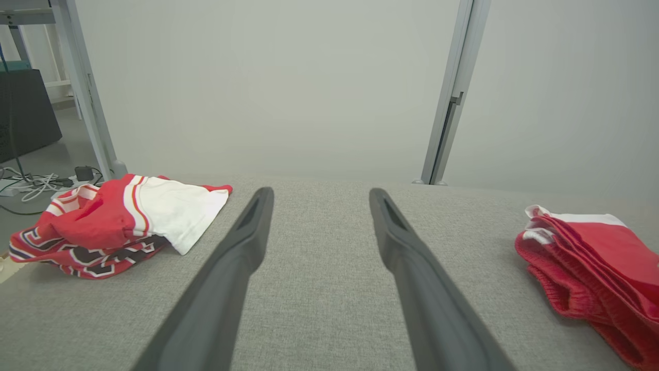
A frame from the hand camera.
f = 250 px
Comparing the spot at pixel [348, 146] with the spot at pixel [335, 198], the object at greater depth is the spot at pixel [348, 146].
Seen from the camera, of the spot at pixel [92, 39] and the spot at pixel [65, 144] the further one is the spot at pixel [65, 144].
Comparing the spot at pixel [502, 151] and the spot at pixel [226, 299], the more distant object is the spot at pixel [502, 151].
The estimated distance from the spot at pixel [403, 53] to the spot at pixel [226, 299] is 686mm.
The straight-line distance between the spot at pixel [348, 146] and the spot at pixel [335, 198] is 360mm.
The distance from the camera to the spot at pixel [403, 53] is 621mm.
